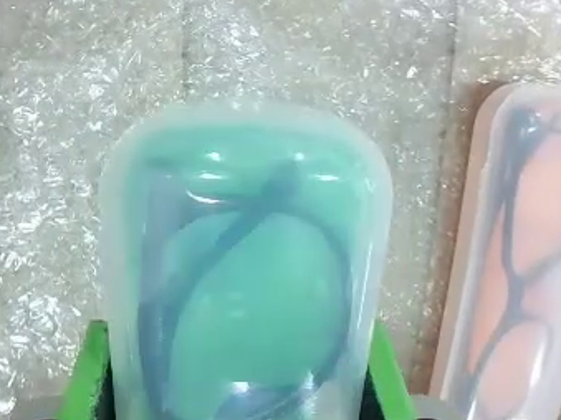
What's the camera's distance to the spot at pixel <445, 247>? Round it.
22 cm
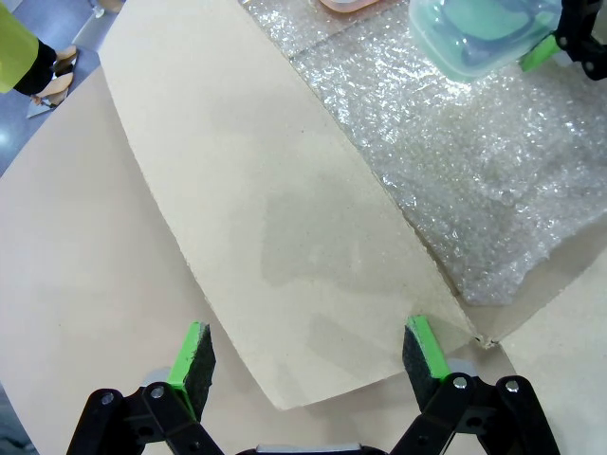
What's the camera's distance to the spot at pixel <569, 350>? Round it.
20 cm
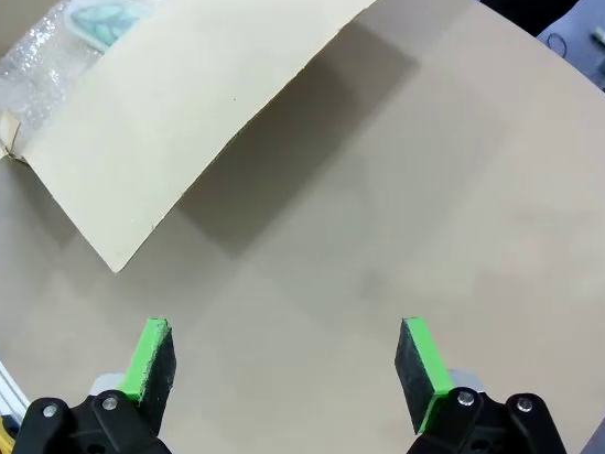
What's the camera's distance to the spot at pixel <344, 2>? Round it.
23 cm
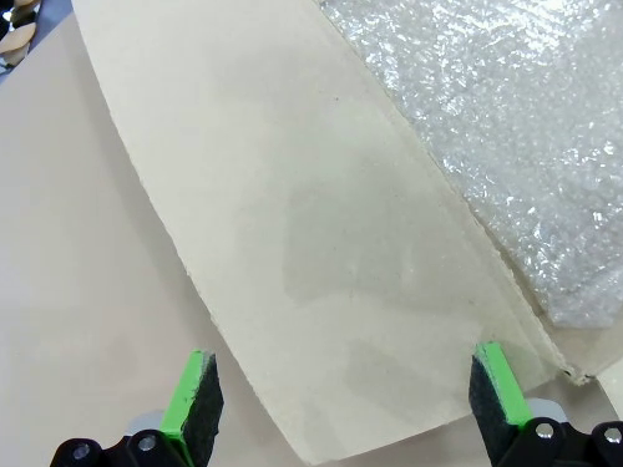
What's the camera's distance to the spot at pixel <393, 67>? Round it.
23 cm
